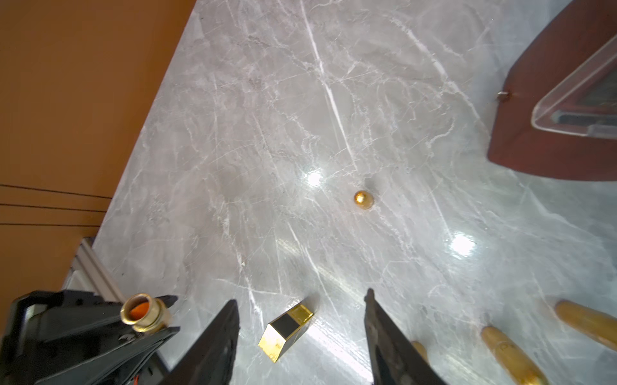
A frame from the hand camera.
Q: How far are you from the cap at pixel [362, 199]? Measure from the fingertips.
A: Roughly 15.3 centimetres.
Q: Does reaching the square gold case at pixel [287, 333] mean moving the hand left or right?
A: Left.
Q: How far forward along the gripper's pointing direction does the square gold case at pixel [287, 333] sit relative to the gripper's fingertips?
A: Roughly 6.6 centimetres.
